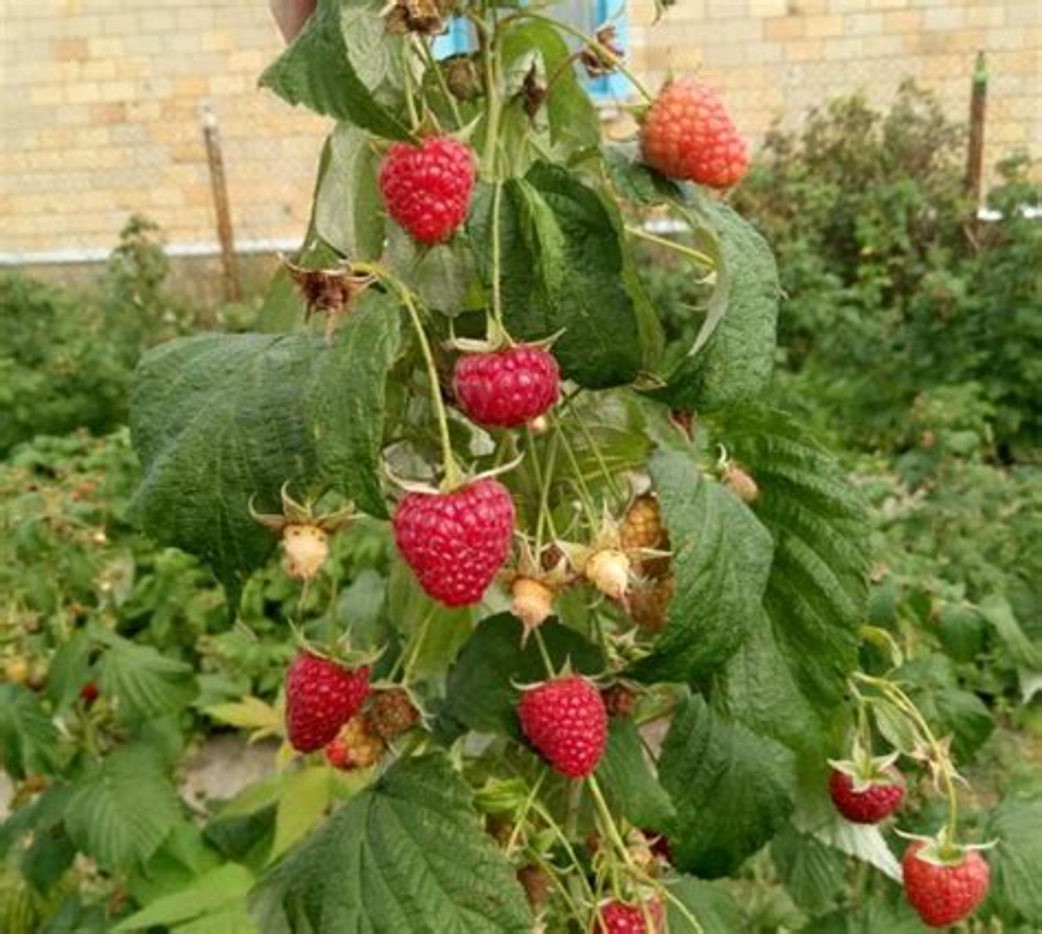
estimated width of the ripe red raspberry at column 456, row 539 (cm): 2.2
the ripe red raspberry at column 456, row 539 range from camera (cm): 36.2
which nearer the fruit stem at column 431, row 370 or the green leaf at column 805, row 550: fruit stem
